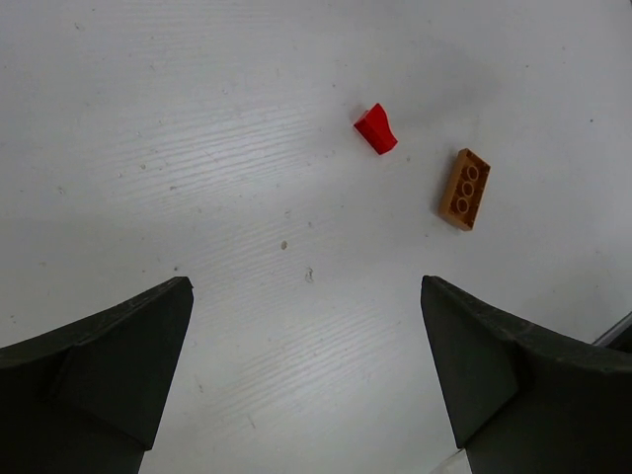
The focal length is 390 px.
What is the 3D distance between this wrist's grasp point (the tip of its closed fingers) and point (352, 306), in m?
0.14

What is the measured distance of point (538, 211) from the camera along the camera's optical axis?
0.38 metres

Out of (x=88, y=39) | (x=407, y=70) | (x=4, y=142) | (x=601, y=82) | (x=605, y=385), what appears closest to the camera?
(x=605, y=385)

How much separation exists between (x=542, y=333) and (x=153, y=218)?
206mm

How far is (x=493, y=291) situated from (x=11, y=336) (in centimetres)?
34.6

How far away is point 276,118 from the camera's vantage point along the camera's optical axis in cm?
26.5

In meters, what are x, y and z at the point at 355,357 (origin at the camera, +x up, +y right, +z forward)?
(-0.083, 0.027, 0.278)

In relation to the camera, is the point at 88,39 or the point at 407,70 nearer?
the point at 88,39

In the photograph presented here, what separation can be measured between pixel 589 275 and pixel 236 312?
0.38 m

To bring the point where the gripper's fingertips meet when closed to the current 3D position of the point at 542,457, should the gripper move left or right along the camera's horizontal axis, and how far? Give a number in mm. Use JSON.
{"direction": "right", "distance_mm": 49}

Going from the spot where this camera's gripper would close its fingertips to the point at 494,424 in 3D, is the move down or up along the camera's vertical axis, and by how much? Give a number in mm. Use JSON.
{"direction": "down", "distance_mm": 26}

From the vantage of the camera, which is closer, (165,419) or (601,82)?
(165,419)

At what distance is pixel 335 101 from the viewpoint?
11.31 inches

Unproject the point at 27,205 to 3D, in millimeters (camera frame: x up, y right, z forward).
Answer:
(19, -152, 200)

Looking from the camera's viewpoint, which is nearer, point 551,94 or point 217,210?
point 217,210

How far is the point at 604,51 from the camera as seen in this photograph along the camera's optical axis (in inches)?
18.11

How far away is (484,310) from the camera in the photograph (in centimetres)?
10.4

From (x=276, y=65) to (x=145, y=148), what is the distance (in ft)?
0.35

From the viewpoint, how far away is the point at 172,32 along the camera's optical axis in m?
0.24

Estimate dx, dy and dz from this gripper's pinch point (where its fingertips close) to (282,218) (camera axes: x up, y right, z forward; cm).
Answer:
(3.2, -1.8, 11.2)

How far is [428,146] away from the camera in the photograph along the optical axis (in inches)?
12.74

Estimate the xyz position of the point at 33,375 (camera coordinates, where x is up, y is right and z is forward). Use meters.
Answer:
(-0.024, -0.051, 0.069)

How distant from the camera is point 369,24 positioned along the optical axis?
307 mm

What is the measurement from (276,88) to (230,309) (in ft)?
0.50

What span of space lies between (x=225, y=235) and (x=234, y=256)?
0.047 ft

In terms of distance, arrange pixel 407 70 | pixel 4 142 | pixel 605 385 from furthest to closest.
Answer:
pixel 407 70 > pixel 4 142 > pixel 605 385

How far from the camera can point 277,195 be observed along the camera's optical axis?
0.857 feet
